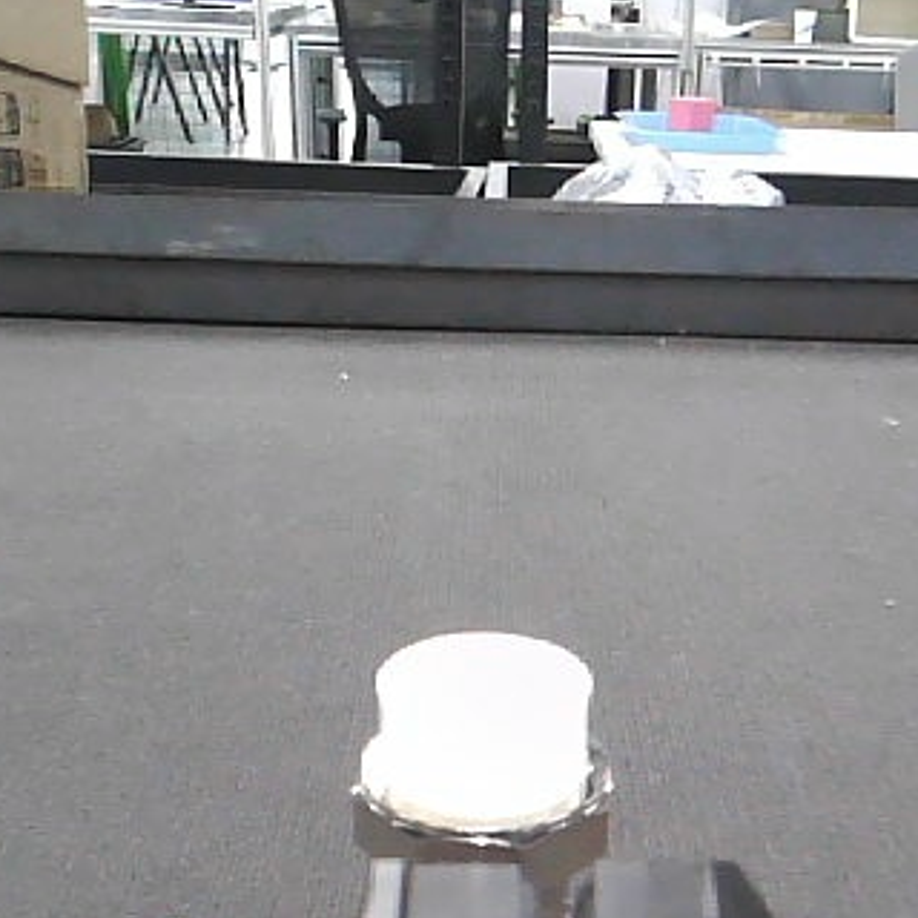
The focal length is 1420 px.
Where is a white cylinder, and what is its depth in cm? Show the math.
Pixel: (477, 750)
Opposite edges: (381, 729), (587, 736)
Size in pixels = sqrt((587 - 381)**2 + (736 - 729)**2) = 206 px
True size ~ 3.7 cm
Depth = focal length * true size / size in pixels = 1420 * 3.7 / 206 = 25.5 cm
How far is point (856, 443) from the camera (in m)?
0.73
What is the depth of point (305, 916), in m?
0.36
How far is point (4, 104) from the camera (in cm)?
95.0
